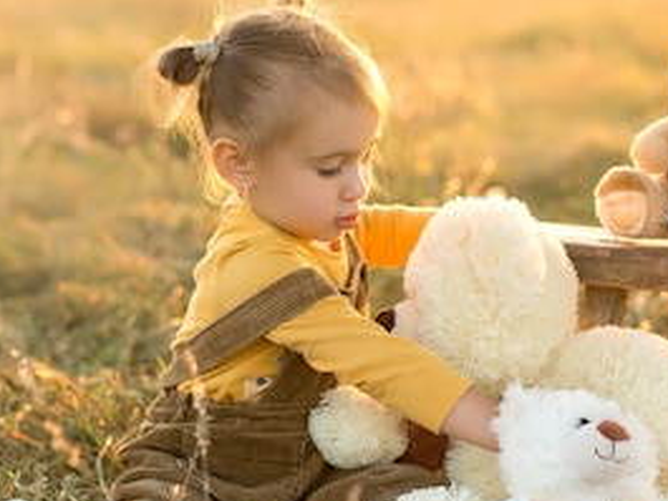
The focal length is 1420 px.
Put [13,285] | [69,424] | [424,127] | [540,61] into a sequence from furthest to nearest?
[540,61] → [424,127] → [13,285] → [69,424]

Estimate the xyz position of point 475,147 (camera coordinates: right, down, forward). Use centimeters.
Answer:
(69, -51, 692)

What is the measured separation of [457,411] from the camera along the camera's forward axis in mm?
2680

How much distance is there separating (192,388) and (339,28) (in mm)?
827

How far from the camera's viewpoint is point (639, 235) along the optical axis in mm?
3091

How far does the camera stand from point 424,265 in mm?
2869

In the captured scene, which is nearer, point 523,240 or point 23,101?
point 523,240

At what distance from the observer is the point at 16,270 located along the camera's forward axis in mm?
5454

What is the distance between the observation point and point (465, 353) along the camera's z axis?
2.82 metres

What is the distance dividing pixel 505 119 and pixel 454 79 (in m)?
0.59

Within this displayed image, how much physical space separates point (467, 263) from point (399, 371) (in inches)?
10.7

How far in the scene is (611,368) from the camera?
2.82m

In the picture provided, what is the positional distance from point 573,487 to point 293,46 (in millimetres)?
1026

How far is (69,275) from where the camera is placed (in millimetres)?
5314

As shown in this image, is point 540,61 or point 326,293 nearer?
point 326,293

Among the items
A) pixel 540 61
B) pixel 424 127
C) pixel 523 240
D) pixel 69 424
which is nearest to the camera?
pixel 523 240

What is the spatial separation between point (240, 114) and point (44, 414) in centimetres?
135

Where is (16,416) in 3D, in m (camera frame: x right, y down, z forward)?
(-0.84, 0.44, 3.77)

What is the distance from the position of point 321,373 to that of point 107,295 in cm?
206

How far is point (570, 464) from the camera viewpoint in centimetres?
252

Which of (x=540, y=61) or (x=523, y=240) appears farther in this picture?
(x=540, y=61)

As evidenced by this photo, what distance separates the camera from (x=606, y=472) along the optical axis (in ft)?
8.26

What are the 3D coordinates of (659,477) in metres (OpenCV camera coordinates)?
(0.66, 0.46, 2.86)
